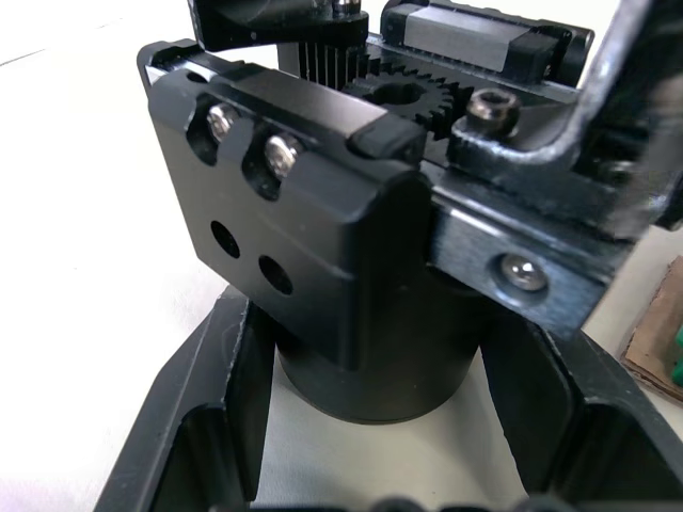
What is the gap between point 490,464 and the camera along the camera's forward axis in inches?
3.19

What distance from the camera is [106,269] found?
0.11 meters

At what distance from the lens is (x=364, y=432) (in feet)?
0.28

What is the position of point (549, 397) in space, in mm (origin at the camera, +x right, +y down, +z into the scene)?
(31, 22, 62)

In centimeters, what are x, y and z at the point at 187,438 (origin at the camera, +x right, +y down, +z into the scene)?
(-2.0, 2.5, 5.5)

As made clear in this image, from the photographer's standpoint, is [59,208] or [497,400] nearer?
[497,400]

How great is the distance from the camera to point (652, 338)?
0.329ft

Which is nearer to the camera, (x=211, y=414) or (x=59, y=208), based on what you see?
(x=211, y=414)

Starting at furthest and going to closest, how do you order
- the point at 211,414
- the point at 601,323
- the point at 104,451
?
the point at 601,323 > the point at 104,451 > the point at 211,414

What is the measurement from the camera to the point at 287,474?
0.08 metres

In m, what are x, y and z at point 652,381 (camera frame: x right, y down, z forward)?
(0.072, 0.030, 0.094)

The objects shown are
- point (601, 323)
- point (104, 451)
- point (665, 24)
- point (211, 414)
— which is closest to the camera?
point (665, 24)

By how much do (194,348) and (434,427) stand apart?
0.170 ft

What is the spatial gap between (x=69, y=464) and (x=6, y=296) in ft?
0.16

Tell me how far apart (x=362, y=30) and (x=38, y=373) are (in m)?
0.10

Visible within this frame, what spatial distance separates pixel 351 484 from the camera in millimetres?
78

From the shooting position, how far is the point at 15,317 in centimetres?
9.8

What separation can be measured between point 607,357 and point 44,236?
0.14 m

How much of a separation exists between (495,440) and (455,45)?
75mm

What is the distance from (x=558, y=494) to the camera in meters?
0.06

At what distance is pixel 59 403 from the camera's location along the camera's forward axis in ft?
0.28

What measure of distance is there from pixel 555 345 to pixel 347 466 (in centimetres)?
4.5
